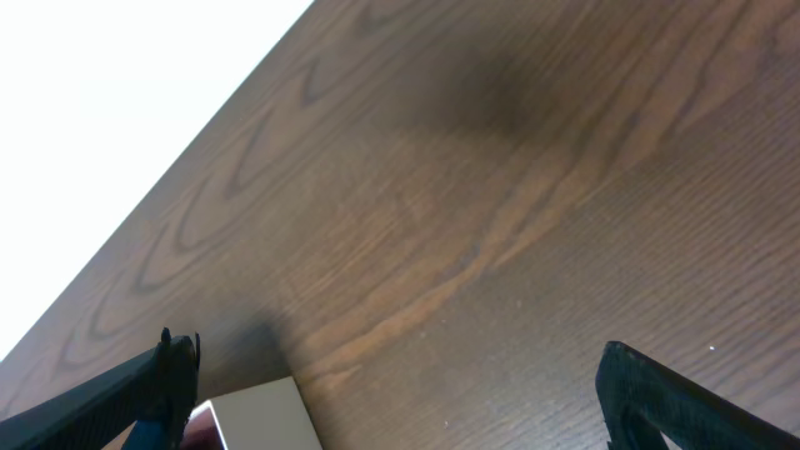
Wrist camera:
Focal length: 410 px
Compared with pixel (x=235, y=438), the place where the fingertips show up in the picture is higher.
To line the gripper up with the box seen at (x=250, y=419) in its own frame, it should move 11.4 cm to the left and 19.7 cm down.
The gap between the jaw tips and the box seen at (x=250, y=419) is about 27.1 cm.
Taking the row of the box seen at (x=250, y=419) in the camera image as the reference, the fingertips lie above it.
